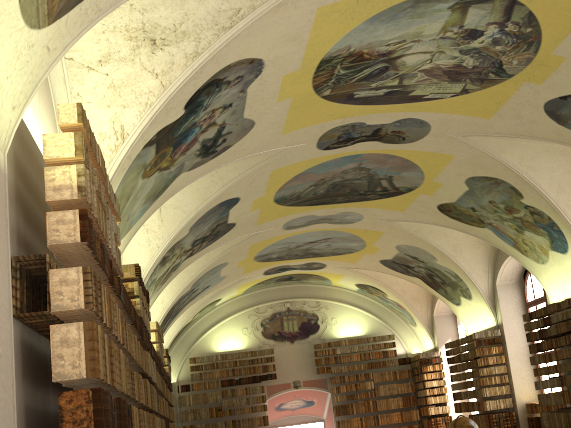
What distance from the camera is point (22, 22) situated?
664 cm

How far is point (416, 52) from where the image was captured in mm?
14587

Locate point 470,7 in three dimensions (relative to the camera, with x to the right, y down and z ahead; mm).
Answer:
(2773, -3098, 13089)

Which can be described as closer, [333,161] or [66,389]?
[66,389]

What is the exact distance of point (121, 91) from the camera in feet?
37.5

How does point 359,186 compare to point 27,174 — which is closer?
point 27,174

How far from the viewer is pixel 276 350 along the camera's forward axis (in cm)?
3698

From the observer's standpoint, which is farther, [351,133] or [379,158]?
[379,158]

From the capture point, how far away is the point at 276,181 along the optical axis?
20579 mm

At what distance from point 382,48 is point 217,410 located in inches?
944

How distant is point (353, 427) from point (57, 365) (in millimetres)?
29614

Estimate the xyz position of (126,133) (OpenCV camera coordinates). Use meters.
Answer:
(-2.07, -1.05, 11.69)

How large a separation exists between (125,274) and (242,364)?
21.0m

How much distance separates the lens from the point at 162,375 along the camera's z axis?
24.7m

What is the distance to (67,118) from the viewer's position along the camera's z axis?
7840mm

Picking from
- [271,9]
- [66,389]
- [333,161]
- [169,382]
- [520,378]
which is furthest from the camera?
[169,382]

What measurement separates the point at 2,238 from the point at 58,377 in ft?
4.15

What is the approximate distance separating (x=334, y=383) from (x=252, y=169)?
759 inches

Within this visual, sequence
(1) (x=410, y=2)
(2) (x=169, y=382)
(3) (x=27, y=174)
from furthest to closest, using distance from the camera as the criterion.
(2) (x=169, y=382) → (1) (x=410, y=2) → (3) (x=27, y=174)

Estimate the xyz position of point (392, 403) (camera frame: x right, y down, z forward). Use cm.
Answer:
(436, 771, 3609)

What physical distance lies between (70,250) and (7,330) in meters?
1.26

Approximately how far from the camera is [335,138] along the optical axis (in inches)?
730

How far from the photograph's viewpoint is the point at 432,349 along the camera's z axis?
36086 millimetres
